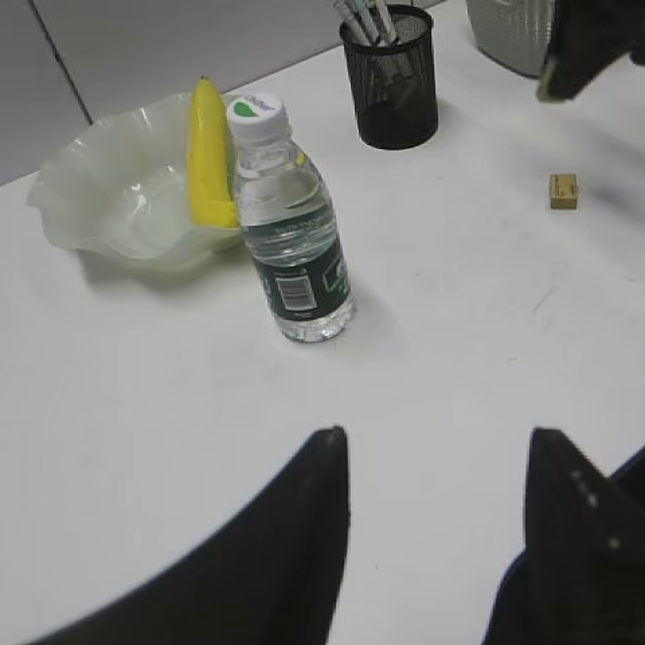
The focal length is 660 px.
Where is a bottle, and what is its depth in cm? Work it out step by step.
Position in the image: (288, 221)
Edge pixels: (242, 227), (333, 207)
Size in the image = √((333 - 242)² + (227 - 207)²) = 93 px
True size ≈ 5.5 cm
Distance from the camera = focal length · true size / size in the image = 660 · 5.5 / 93 = 39.0 cm
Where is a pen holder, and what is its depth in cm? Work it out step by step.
Position in the image: (391, 77)
Edge pixels: (349, 80), (433, 75)
Size in the image = √((433 - 349)² + (80 - 75)²) = 84 px
True size ≈ 7.4 cm
Distance from the camera = focal length · true size / size in the image = 660 · 7.4 / 84 = 58.1 cm
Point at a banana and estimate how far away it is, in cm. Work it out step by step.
Position in the image: (210, 200)
Edge pixels: (189, 155), (226, 151)
Size in the image = √((226 - 189)² + (155 - 151)²) = 37 px
True size ≈ 3.1 cm
Distance from the camera = focal length · true size / size in the image = 660 · 3.1 / 37 = 55.3 cm
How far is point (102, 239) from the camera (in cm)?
50.1
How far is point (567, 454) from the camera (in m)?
0.105
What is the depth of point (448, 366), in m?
0.442
